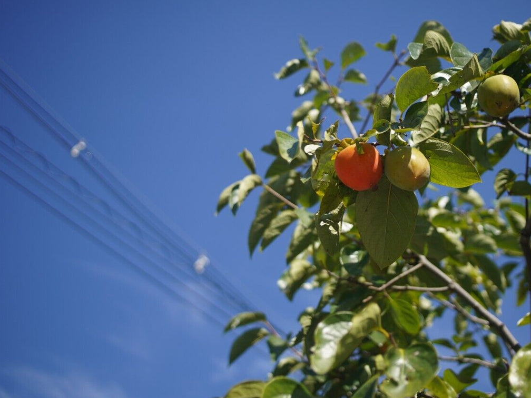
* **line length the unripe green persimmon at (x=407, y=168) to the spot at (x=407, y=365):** 25 centimeters
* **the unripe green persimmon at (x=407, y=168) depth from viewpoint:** 71 centimeters
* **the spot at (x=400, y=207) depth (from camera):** 78 centimeters
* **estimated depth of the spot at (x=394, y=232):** 79 centimeters
